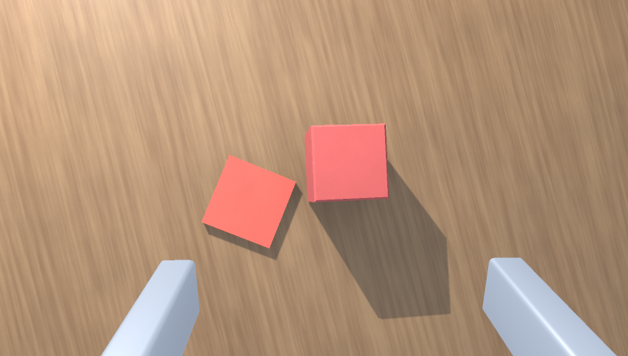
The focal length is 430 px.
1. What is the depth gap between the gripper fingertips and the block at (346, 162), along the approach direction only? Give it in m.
0.156 meters or so.
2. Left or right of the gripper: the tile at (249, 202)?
Going by the photo, left.
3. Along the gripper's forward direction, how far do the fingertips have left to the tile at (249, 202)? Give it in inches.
7.2 inches forward.
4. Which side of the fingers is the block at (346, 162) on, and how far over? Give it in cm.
About 1.6 centimeters right.
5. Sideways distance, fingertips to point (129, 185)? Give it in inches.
Should be 5.3 inches left.
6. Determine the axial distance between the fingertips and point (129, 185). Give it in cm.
18.4 centimeters more.
